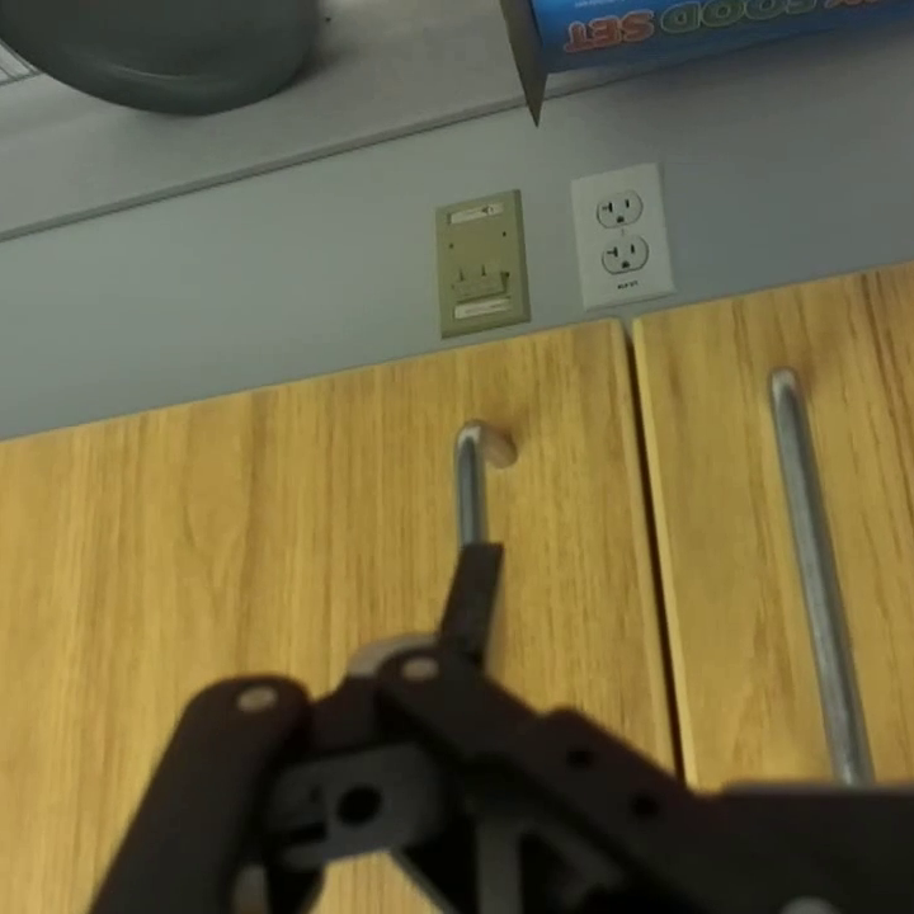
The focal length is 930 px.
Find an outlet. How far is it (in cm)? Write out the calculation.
Pixel: (620, 217)
Edge pixels: (577, 242), (665, 229)
Span in pixels = sqrt((665 - 577)^2 + (242 - 229)^2) = 89 px
Actual span: about 6.5 cm
Distance from the camera = focal length * actual span / span in pixels = 930 * 6.5 / 89 = 67.9 cm
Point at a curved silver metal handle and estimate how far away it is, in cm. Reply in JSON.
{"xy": [805, 509], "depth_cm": 20.3}
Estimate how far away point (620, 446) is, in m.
0.250
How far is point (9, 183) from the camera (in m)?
0.870
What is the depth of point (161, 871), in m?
0.084
